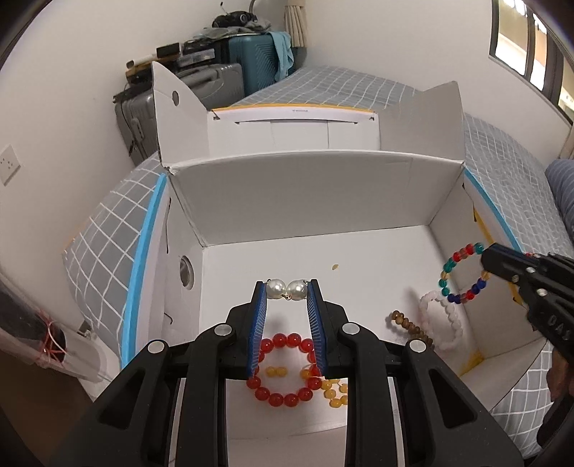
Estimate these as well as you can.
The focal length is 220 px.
1. Estimate the real-world distance between the surface at (386, 64) and the surface at (339, 416). I need it in cm. Just the number.
130.5
2. Hey, which is nearer the camera, the white box seen at (305, 194) or the surface at (316, 154)?
surface at (316, 154)
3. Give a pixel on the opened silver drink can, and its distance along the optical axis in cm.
opened silver drink can not found
